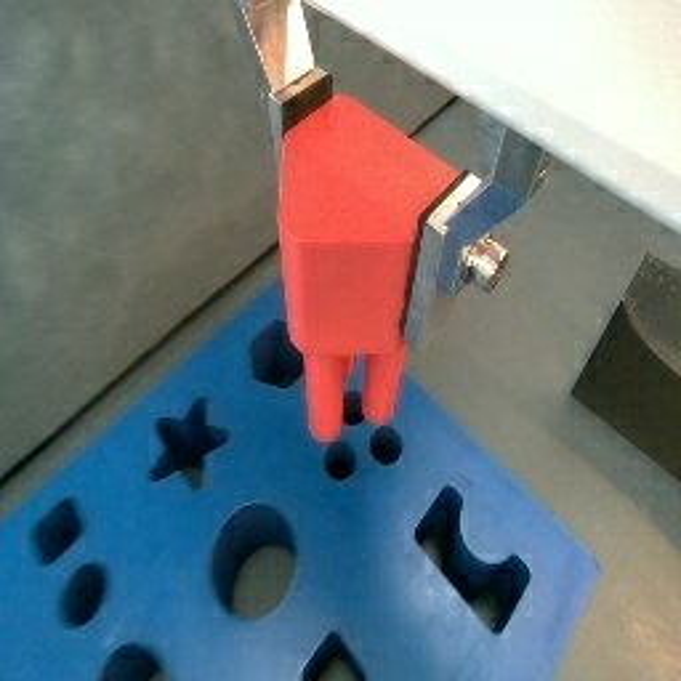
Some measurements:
[INFO] camera depth of the point at column 171, row 381: 261 mm
[INFO] the point at column 541, row 586 z distance from camera: 196 mm
[INFO] distance from camera to the point at column 235, row 216: 370 mm
[INFO] distance from camera to the point at column 618, row 482: 271 mm
